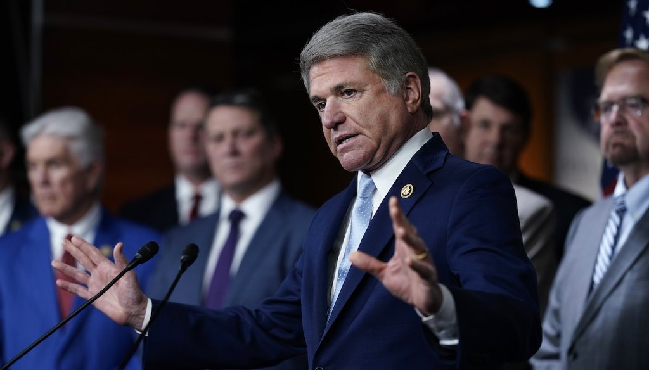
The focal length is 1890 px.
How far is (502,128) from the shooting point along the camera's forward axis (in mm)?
8273

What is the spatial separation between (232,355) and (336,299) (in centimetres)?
61

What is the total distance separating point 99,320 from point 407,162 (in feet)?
10.9

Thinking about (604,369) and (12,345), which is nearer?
(604,369)

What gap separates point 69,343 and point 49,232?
0.80m

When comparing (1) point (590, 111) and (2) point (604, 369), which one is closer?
(2) point (604, 369)

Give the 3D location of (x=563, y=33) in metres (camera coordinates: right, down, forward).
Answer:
(1.47, -0.93, 11.67)

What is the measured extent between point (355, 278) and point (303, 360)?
97.2 inches

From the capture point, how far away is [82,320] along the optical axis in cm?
761

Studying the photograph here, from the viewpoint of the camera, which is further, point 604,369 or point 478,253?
point 604,369

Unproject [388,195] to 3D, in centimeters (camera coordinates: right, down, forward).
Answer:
(15, 2, 438)

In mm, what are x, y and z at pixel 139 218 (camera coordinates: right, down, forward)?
(-1000, 179, 10195)

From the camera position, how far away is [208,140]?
834 cm

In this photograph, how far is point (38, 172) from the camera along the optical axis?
8.39 metres

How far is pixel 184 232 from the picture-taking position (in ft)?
25.3

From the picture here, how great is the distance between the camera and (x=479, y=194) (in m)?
4.06

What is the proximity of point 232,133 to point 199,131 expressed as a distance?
7.27 feet

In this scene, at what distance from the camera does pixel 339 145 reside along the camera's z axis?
14.8 feet

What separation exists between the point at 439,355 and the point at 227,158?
4438 mm

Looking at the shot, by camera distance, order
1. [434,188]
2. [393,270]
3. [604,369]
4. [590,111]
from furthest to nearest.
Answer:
[590,111], [604,369], [434,188], [393,270]

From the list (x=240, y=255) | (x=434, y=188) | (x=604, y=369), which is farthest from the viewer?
(x=240, y=255)

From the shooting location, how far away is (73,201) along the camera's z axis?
830cm

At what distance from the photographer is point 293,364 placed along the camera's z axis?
656 cm
